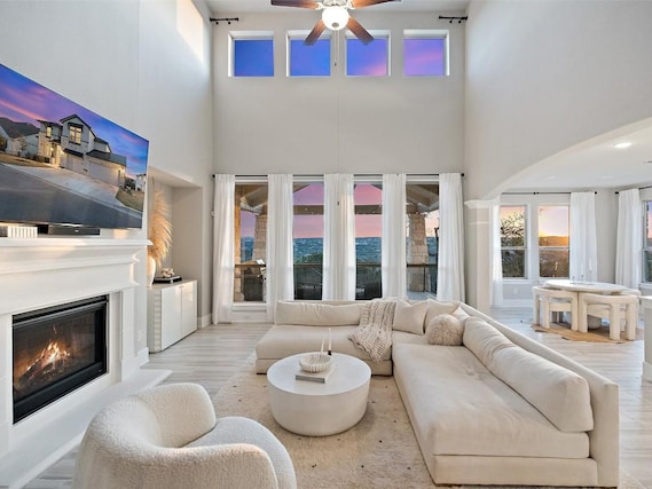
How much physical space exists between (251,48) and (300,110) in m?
1.56

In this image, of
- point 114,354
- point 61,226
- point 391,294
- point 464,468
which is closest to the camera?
point 464,468

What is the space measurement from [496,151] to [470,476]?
393 cm

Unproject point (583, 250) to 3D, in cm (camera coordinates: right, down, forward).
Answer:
(553, 12, 667)

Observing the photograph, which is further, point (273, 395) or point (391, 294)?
point (391, 294)

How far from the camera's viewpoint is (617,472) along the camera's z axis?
1714mm

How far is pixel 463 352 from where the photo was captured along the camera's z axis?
116 inches

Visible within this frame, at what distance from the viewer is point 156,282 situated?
4721 millimetres

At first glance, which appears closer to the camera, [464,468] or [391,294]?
[464,468]

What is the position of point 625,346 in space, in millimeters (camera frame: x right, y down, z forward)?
(4110, 1400, 4254)

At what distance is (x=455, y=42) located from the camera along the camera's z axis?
226 inches

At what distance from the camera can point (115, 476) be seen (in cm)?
111

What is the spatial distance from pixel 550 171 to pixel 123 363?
6.39 m

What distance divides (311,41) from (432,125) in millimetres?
2763

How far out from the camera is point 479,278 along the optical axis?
206 inches

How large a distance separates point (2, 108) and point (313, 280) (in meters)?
4.61

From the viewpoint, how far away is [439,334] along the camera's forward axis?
3.20 m

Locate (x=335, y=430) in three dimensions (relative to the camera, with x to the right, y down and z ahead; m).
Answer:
(0.07, 1.29, 2.24)

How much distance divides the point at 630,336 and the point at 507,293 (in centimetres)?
244

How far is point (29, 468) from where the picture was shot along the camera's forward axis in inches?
79.9

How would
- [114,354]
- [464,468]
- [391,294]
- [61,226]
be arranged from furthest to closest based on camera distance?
[391,294], [114,354], [61,226], [464,468]

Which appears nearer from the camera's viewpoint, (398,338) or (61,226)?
(61,226)

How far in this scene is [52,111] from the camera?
2.40m
